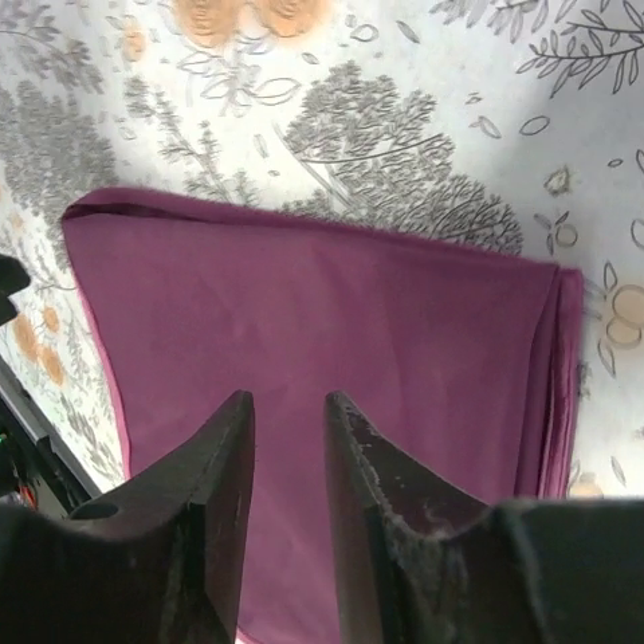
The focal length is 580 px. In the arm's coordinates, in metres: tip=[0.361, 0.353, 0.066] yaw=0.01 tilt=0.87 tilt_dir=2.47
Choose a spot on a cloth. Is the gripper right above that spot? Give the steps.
Cloth: at (287, 307)
Spot straight below the gripper: (408, 336)
Offset right in the image ≈ -0.053 m
Offset up in the image ≈ -0.001 m
Image right, in the arm's axes = (cos(yaw), sin(yaw)) = (cos(0.01), sin(0.01)) = (1.000, 0.010)
Image up, in the arm's axes = (-sin(yaw), cos(yaw)) = (-0.010, 1.000)
Move = offset right × image right + offset up × image up = -0.053 × (1.000, 0.010) + (-0.001) × (-0.010, 1.000) = (-0.053, -0.002) m
Target = tip + move = (0.361, 0.353) + (-0.053, -0.002) = (0.308, 0.351) m
Distance to move = √((-0.053)² + (-0.002)²) = 0.053 m
Lined up (within 0.02 m)? 0.053 ≥ 0.02, so no
